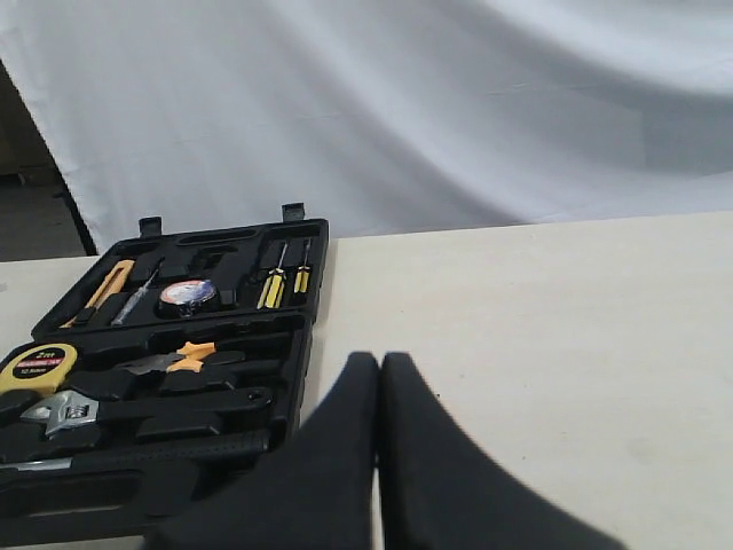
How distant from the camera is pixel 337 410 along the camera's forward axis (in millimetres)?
89

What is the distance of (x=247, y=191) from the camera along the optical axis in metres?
0.807

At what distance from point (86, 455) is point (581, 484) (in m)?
0.322

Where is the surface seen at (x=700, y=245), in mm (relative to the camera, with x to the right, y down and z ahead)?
(346, -8, 590)

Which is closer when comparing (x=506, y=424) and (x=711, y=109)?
(x=506, y=424)

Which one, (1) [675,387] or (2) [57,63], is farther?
(2) [57,63]

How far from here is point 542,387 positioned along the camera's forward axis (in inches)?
16.86

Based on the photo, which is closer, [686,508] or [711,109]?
[686,508]

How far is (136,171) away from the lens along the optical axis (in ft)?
2.621

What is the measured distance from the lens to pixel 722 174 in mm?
750

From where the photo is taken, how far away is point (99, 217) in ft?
2.721

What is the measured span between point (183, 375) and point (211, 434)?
0.075 metres

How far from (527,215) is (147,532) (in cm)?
61.8

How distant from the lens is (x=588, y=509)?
331 mm

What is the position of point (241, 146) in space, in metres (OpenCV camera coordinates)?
(-0.171, -0.148, 0.777)

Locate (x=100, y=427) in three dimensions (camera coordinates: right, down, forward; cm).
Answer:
(-19.2, 12.6, 41.2)

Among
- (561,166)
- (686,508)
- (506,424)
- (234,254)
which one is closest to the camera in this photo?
(686,508)

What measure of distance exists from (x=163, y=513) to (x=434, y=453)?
30.5 centimetres

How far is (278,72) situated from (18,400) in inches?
18.67

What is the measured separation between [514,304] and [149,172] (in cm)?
54.3

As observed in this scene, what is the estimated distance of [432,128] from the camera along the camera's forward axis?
745 mm

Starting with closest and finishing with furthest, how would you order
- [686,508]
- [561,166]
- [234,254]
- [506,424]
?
[686,508]
[506,424]
[234,254]
[561,166]

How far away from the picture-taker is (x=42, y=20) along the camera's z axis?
71.7cm
